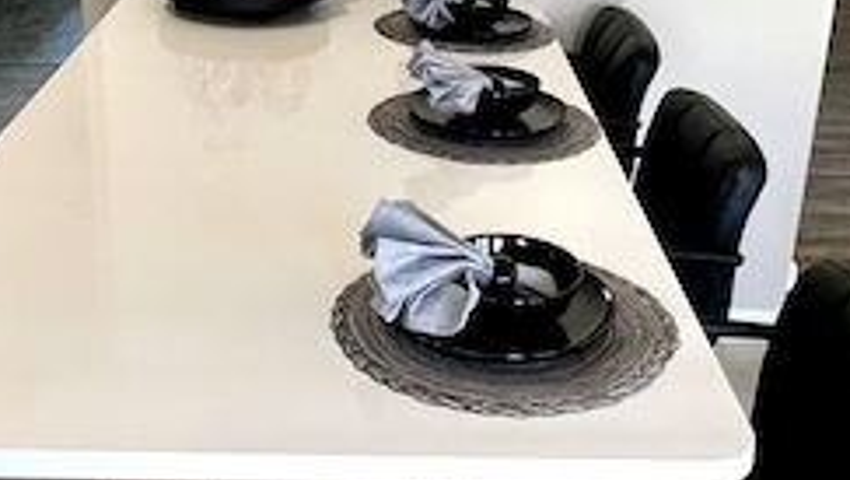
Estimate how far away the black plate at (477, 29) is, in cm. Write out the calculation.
Opposite edges: (413, 24), (540, 28)
True size ≈ 23.4 cm
Size in the image = √((540 − 413)² + (28 − 24)²) = 127 px
Focal length ≈ 1190 px
Depth = focal length × true size / size in the image = 1190 × 23.4 / 127 = 219.3 cm
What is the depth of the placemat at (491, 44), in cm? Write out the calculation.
Opposite edges: (373, 28), (555, 35)
True size ≈ 34.5 cm
Size in the image = √((555 − 373)² + (35 − 28)²) = 182 px
Depth = focal length × true size / size in the image = 1190 × 34.5 / 182 = 225.6 cm
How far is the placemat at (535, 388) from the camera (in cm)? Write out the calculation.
Opposite edges: (337, 347), (678, 345)
True size ≈ 32.1 cm
Size in the image = √((678 − 337)² + (347 − 345)²) = 341 px
Depth = focal length × true size / size in the image = 1190 × 32.1 / 341 = 112.0 cm
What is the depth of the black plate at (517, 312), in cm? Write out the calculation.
Opposite edges: (393, 329), (613, 318)
True size ≈ 21.3 cm
Size in the image = √((613 − 393)² + (329 − 318)²) = 220 px
Depth = focal length × true size / size in the image = 1190 × 21.3 / 220 = 115.2 cm
